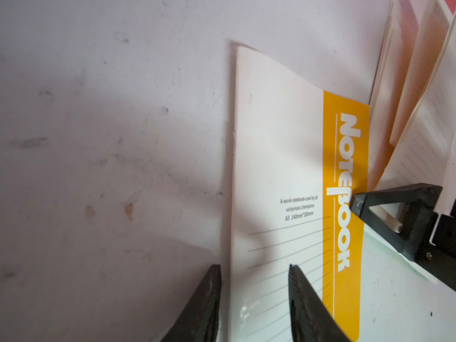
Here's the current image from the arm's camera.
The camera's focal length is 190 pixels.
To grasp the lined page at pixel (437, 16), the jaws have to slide right.
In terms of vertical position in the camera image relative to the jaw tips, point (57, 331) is further down.
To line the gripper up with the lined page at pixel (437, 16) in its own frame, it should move 20.6cm to the right and 13.4cm up.
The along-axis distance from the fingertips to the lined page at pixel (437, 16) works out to 19.9cm.
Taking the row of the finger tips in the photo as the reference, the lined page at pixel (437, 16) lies above it.
